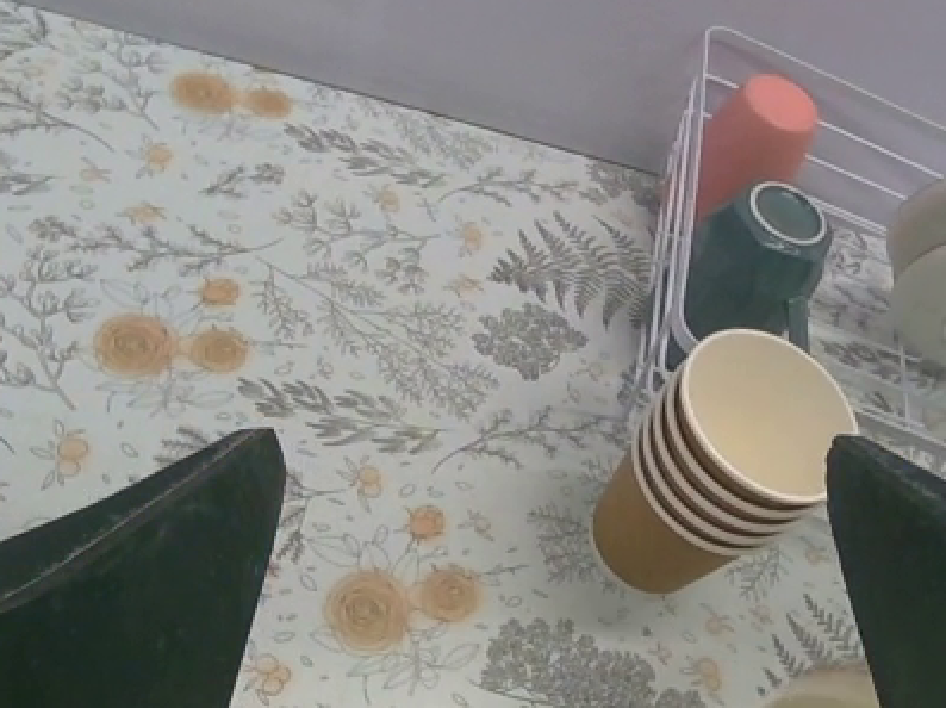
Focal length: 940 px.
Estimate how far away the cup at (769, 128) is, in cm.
59.0
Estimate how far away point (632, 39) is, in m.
0.654
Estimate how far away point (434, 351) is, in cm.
54.4
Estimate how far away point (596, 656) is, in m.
0.468
